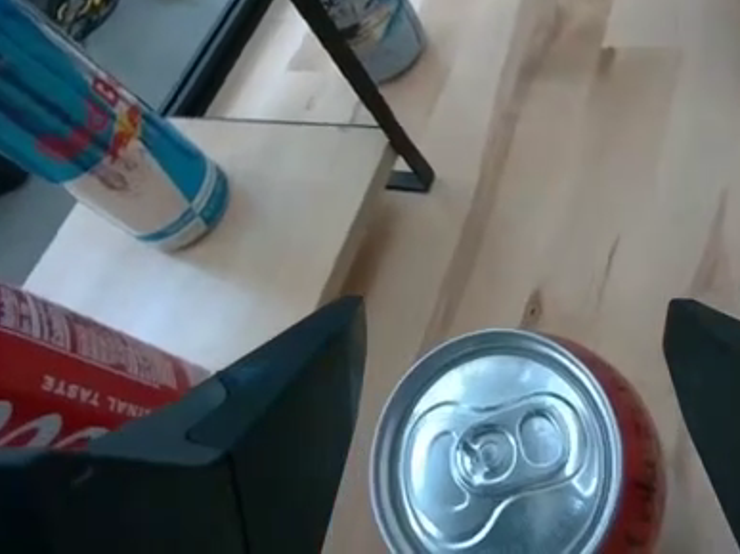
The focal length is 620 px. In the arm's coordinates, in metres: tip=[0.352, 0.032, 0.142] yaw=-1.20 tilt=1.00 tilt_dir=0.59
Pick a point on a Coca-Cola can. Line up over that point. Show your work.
Coca-Cola can: pixel (517, 459)
Spot straight below the gripper: (551, 376)
Gap right in the image ≈ -0.008 m
Gap up in the image ≈ -0.016 m
Image right, in the arm's axes = (cos(yaw), sin(yaw)) = (cos(-1.20), sin(-1.20)) = (0.362, -0.932)
Image up, in the arm's axes = (-sin(yaw), cos(yaw)) = (0.932, 0.362)
Move = gap right × image right + gap up × image up = -0.008 × (0.362, -0.932) + (-0.016) × (0.932, 0.362) = (-0.018, 0.002) m
Goal = tip + move = (0.352, 0.032) + (-0.018, 0.002) = (0.334, 0.034) m
Distance to move = √((-0.018)² + 0.002²) = 0.018 m
Lined up before moving (within 0.02 m)? 0.018 < 0.02, so yes
